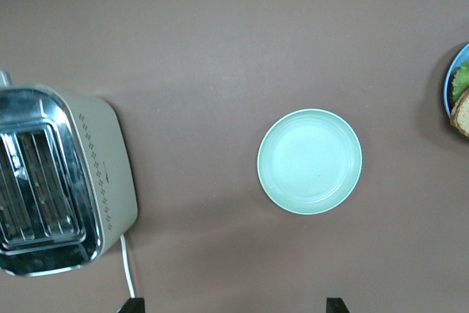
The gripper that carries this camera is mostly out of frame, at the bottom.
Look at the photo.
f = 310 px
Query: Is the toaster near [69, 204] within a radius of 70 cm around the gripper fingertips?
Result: Yes
